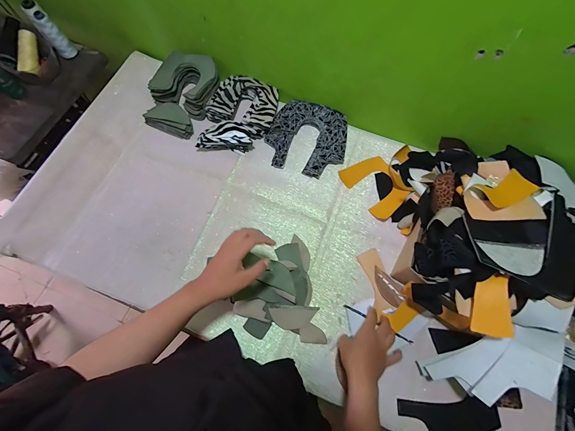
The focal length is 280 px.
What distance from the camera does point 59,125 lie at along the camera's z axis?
75.2 centimetres

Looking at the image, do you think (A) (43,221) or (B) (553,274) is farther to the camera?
(A) (43,221)

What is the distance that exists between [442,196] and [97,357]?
600 mm

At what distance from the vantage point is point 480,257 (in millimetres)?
411

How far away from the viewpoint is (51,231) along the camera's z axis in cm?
61.7

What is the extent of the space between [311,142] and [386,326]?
0.455 meters

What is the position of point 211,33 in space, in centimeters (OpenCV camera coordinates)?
(-17.7, -42.3, 63.9)

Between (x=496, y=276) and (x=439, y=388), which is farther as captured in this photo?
(x=439, y=388)

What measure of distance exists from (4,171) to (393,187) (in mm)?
1733

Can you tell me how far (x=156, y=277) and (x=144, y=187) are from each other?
0.218m

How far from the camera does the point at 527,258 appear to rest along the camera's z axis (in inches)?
16.66

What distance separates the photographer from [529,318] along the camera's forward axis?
0.427 metres

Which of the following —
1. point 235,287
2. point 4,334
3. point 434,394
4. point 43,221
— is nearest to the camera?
point 235,287

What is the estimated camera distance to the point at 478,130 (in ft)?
1.927

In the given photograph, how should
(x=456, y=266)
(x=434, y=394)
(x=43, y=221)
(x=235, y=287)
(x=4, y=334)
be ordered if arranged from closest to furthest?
(x=235, y=287) < (x=456, y=266) < (x=434, y=394) < (x=43, y=221) < (x=4, y=334)

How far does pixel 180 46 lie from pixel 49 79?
394 millimetres

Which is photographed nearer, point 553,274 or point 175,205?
point 553,274

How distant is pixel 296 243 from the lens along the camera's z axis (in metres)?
0.612

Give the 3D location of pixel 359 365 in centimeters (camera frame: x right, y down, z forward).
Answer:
(11.6, 24.2, 44.4)

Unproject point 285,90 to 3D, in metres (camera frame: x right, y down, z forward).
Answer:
(-0.005, -0.334, 0.733)

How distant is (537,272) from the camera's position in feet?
1.343

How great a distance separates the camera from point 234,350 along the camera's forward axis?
1.698 feet

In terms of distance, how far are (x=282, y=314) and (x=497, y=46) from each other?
59.5cm
